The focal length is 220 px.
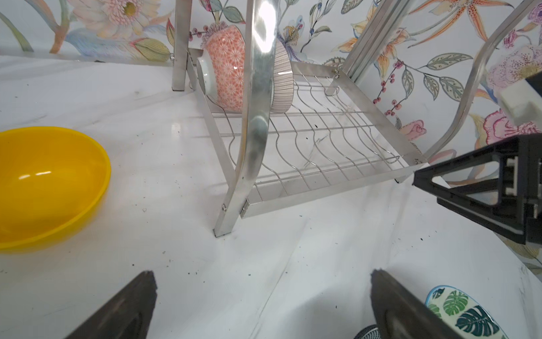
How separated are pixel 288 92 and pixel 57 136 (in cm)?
28.0

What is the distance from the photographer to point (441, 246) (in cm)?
39.9

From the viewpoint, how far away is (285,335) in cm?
23.5

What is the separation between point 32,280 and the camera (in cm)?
18.8

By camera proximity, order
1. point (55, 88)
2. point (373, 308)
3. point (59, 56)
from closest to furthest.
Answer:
point (373, 308) < point (55, 88) < point (59, 56)

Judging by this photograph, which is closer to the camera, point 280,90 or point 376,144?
point 280,90

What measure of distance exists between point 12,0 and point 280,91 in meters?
0.409

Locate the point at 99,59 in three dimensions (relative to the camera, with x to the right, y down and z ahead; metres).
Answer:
(-0.320, -0.192, 0.398)

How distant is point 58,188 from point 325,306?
1.015 ft

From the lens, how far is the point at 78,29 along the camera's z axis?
1.173ft

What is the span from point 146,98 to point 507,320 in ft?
2.101

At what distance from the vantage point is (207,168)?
12.53 inches

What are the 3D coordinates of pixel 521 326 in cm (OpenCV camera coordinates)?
(37.4, 21.9, 36.0)

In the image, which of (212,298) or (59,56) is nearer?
(212,298)

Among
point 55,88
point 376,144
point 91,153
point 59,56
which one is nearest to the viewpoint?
point 91,153

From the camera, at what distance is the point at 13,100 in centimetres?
26.9

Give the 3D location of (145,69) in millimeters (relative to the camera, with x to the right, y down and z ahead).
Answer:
(-230, -171, 395)

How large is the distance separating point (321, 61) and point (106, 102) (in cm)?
57.5

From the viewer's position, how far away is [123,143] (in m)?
0.292

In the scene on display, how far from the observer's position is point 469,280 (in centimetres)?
37.9

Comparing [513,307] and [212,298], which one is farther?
[513,307]

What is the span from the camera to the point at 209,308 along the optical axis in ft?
0.735

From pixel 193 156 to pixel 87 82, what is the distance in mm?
199
